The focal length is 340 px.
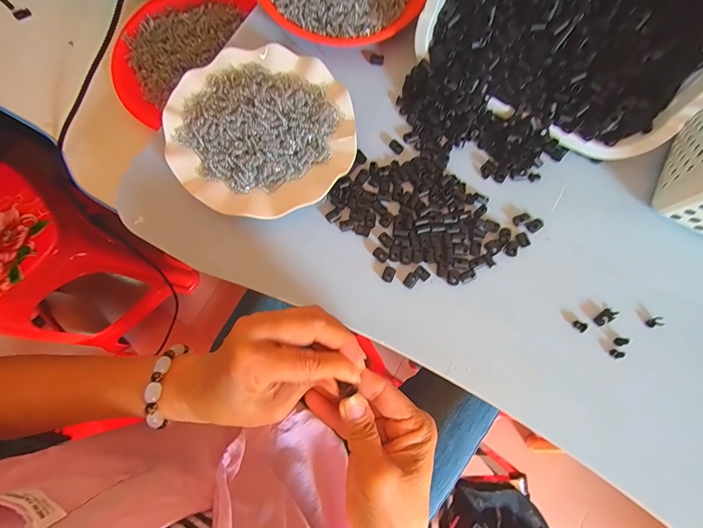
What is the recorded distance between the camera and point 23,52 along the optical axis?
51.2 centimetres

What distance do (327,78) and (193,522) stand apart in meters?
0.392

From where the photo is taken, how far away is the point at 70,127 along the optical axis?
1.342ft

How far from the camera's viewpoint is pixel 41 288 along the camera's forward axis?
24.34 inches

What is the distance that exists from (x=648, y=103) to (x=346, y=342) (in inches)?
13.65

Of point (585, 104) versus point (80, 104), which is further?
point (80, 104)

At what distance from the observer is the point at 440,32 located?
332mm

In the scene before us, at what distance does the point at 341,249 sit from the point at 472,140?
183 mm

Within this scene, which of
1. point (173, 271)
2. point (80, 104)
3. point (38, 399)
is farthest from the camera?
point (173, 271)

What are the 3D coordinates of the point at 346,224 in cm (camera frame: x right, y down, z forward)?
(-0.5, -4.0, 34.0)

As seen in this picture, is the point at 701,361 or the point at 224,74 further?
the point at 701,361

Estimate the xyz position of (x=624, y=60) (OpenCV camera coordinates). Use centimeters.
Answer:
(24.0, -17.9, 29.7)

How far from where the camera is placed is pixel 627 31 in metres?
0.288

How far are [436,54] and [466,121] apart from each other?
0.240 feet

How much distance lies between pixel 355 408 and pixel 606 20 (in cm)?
38.4

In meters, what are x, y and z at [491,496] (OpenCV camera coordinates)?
(0.243, 0.403, 0.587)

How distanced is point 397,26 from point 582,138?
227 mm

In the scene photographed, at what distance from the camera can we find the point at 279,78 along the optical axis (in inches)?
13.75

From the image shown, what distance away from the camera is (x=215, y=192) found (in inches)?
12.88

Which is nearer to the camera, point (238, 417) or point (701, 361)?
point (238, 417)

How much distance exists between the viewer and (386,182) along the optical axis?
349mm

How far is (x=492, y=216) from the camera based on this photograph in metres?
0.345

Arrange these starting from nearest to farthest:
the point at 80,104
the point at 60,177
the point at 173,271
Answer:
1. the point at 80,104
2. the point at 60,177
3. the point at 173,271
